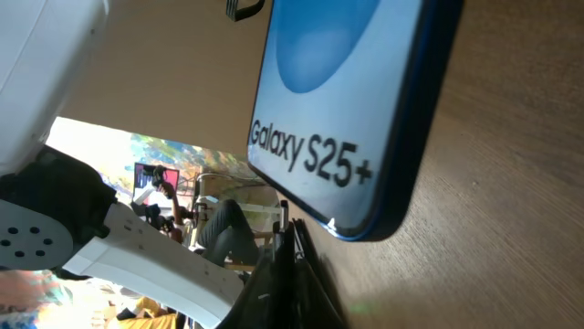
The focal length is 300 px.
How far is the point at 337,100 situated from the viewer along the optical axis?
62 mm

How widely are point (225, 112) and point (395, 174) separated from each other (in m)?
0.797

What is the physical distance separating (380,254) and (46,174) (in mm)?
362

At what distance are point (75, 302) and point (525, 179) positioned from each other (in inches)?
171.12

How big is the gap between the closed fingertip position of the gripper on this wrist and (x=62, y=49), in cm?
21.2

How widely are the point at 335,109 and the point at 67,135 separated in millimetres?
3081

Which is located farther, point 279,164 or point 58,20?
point 58,20

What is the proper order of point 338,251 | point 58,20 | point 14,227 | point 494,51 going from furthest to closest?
point 338,251 → point 494,51 → point 14,227 → point 58,20

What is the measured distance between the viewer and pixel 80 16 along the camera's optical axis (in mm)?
189

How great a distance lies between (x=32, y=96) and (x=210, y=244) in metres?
1.792

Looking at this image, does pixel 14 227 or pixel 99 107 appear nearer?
pixel 14 227

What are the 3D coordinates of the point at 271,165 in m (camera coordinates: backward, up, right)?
(-0.090, -0.001, -0.005)

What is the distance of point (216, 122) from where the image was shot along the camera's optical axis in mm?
815

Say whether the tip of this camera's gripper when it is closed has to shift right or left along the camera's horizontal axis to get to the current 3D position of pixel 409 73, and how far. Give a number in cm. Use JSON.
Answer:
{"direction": "right", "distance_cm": 1.9}

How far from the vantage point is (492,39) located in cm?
27.9

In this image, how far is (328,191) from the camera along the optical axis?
6.1 centimetres

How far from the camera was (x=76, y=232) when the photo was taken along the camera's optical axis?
24.9 centimetres

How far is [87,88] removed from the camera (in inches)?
27.36

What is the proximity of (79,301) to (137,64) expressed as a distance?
378.8 centimetres

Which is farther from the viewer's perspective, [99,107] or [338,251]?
[99,107]

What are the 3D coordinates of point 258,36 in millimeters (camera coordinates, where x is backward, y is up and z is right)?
(-737, 318, -77)

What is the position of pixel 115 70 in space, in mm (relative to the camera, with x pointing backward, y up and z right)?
(-694, 220, -411)

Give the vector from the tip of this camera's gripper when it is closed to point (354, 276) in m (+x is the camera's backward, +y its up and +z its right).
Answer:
(-0.321, -0.123, 0.092)

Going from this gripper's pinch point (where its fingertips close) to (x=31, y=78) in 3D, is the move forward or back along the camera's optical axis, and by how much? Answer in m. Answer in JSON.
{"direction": "forward", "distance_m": 0.103}

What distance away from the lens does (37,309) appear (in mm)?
3223

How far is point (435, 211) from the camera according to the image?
12.11 inches

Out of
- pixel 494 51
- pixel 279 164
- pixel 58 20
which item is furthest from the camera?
pixel 494 51
